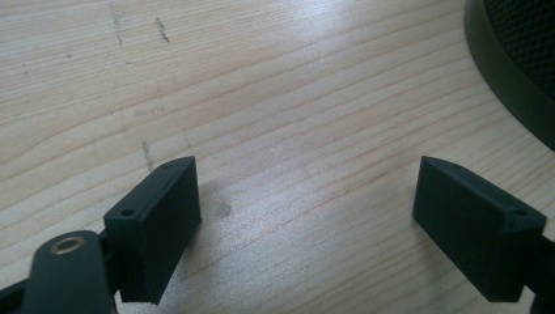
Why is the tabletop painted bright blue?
It isn't blue; it's light wood-grain.

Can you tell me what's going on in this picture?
Two dark gripper fingers are held open over a pale wood-grain surface with a few dark marks, and part of a dark, curved-edged object with a mesh-like texture shows in the top right corner.

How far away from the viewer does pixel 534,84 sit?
12.4 cm.

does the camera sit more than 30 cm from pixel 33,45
No.

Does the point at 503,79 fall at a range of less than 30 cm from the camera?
Yes.

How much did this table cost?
The photo can't tell me that.

